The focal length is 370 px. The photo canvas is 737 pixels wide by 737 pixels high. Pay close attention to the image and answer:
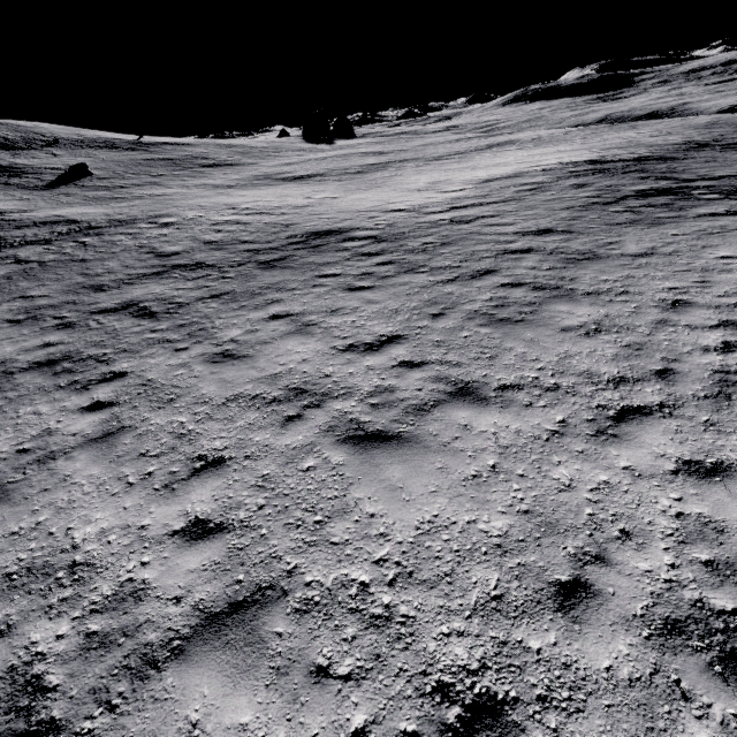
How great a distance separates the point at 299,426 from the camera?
18.5ft

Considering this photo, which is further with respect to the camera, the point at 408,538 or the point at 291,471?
the point at 291,471

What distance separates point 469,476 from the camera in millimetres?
4504

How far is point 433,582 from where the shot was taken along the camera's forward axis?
3.54m

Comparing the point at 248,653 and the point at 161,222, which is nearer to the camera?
the point at 248,653

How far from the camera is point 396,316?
839 cm

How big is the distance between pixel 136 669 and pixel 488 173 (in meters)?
27.8

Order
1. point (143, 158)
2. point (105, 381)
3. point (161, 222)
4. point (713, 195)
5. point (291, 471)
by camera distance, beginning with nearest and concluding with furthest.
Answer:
point (291, 471) < point (105, 381) < point (713, 195) < point (161, 222) < point (143, 158)

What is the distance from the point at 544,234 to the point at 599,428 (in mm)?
9279

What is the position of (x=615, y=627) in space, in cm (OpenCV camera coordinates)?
(205, 215, 306)

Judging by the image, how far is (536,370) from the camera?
6125 millimetres

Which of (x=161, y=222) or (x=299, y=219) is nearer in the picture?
(x=299, y=219)

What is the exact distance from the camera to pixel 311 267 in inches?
474

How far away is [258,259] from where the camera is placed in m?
13.4

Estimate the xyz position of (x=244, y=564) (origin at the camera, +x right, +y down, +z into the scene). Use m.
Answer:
(-1.32, 2.09, 3.92)

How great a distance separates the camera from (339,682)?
118 inches

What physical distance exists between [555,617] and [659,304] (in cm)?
694

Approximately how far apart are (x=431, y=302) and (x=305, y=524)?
239 inches

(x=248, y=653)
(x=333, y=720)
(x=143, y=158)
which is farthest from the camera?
(x=143, y=158)

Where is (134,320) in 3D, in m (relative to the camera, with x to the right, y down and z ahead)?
(-6.37, -1.30, 10.02)

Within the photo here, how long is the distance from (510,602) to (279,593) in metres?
2.18

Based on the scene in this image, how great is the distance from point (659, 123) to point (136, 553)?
172 ft

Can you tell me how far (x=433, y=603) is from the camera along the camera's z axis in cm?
338
